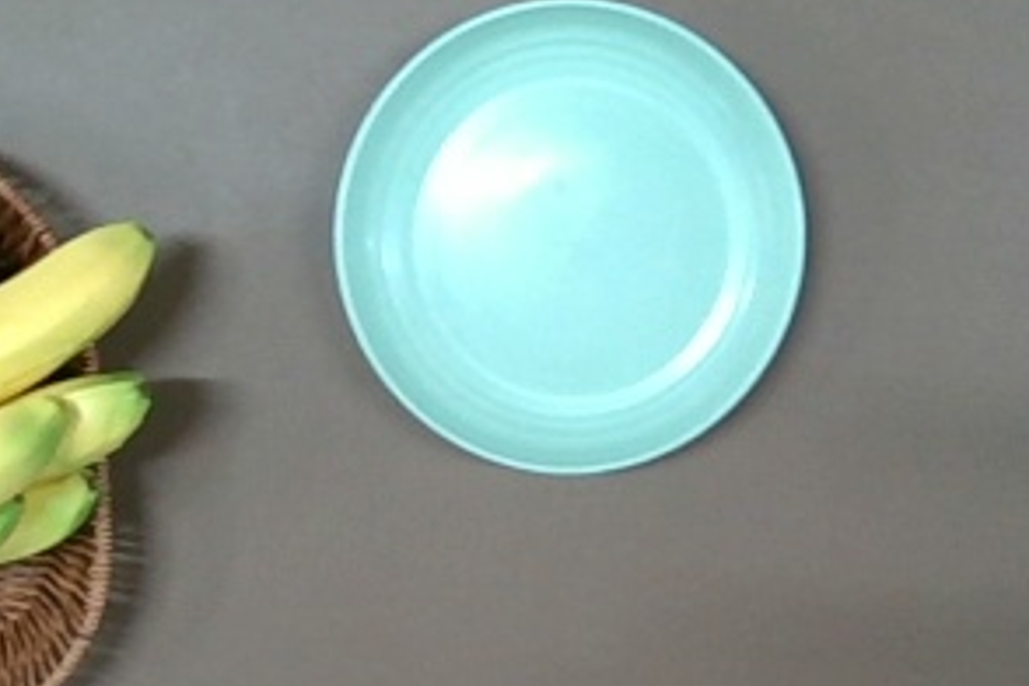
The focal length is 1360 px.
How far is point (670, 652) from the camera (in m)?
0.630
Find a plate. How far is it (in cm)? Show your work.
Location: (572, 246)
Endpoints: (337, 236), (803, 236)
Apparent size = 803 − 337 = 466 px
Physical size ≈ 19.8 cm
Distance = focal length × physical size ÷ apparent size = 1360 × 19.8 ÷ 466 = 57.8 cm
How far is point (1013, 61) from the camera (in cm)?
57.1
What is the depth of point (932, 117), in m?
0.577
